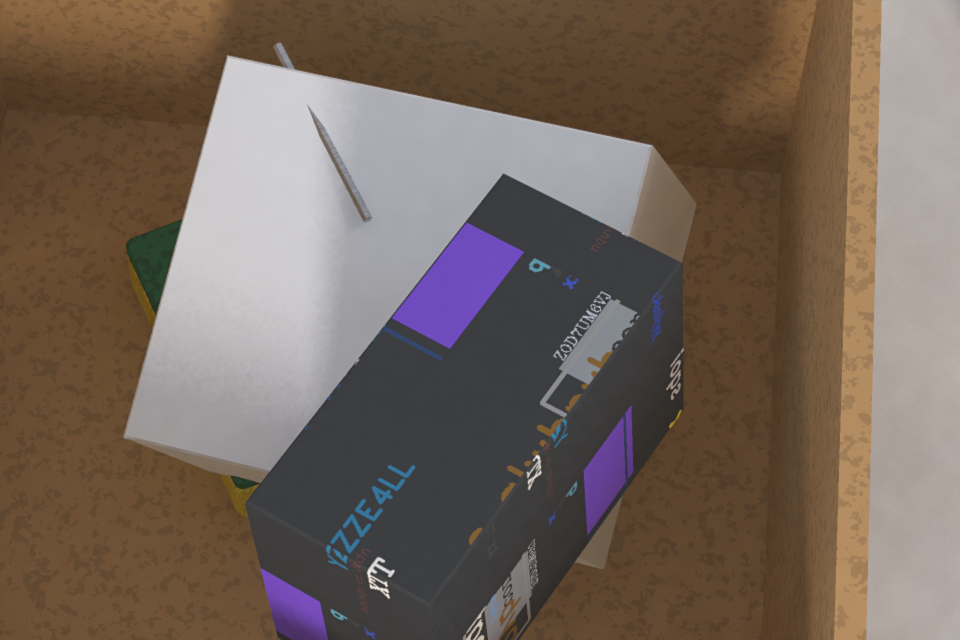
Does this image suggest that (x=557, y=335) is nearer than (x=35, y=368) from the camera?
Yes

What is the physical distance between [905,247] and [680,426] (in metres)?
0.112

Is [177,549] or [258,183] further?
[177,549]

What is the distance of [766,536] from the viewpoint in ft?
3.457

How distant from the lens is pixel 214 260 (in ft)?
3.163

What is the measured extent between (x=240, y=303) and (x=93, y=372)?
0.449ft

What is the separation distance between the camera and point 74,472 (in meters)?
1.062

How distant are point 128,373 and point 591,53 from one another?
19.6cm

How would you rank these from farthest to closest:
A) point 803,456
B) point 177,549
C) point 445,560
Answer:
1. point 177,549
2. point 803,456
3. point 445,560

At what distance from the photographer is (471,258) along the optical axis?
2.812 ft

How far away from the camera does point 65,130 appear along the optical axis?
112.7 cm

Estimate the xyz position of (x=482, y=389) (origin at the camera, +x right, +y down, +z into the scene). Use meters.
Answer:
(0.001, 0.019, 0.834)

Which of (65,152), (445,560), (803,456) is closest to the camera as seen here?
(445,560)

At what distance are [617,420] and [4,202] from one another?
0.330 m

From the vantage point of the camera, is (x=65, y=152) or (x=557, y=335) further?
(x=65, y=152)

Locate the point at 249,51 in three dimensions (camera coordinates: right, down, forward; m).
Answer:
(-0.081, -0.094, 1.084)

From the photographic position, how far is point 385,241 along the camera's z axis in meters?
0.953

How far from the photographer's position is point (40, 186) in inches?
43.93

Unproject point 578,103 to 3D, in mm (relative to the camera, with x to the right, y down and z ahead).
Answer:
(35, -77, 1096)

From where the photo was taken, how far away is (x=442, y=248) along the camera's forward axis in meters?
0.948

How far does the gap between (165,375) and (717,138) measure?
24.9 cm

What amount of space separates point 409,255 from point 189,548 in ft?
0.520

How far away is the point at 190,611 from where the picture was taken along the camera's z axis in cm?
103.8
